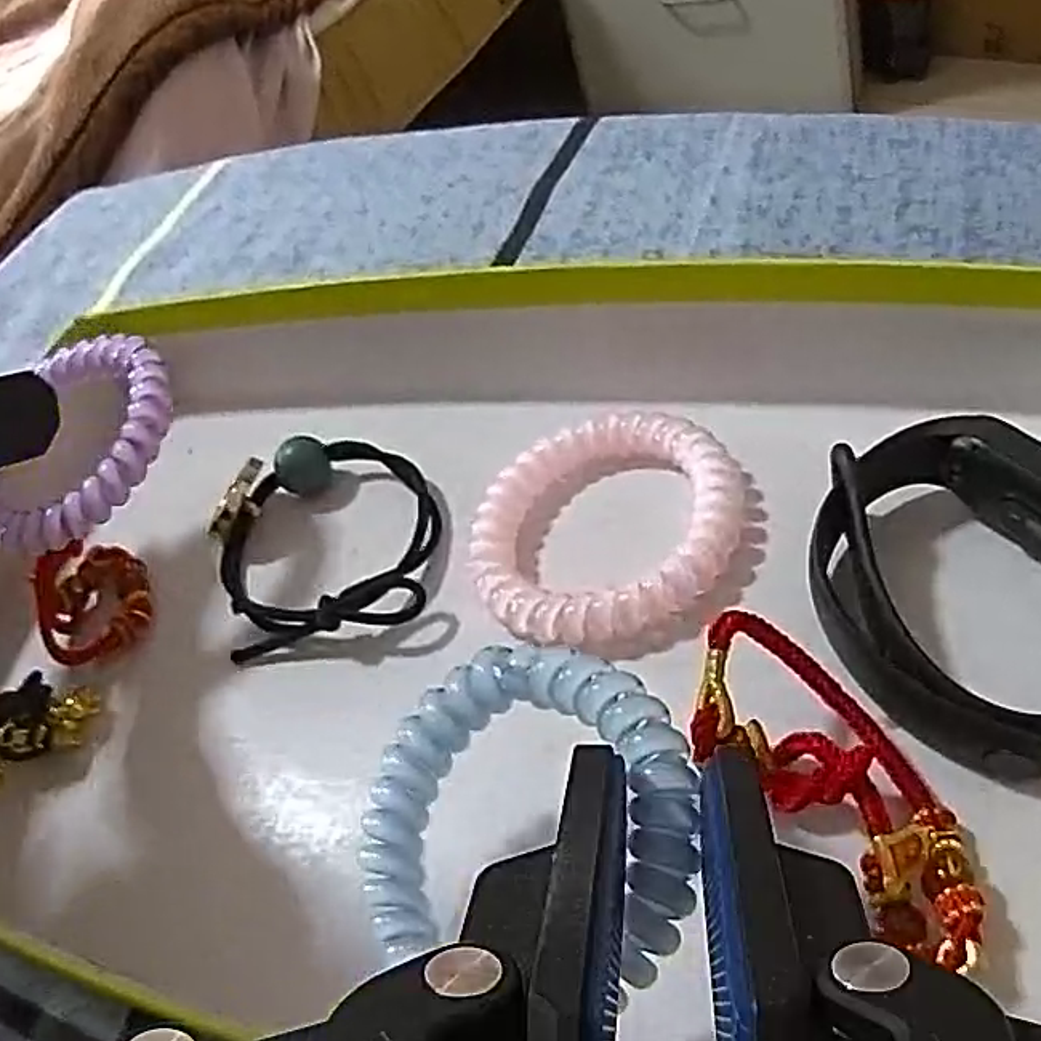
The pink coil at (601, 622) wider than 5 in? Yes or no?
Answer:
No.
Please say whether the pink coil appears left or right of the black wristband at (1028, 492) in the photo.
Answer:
left
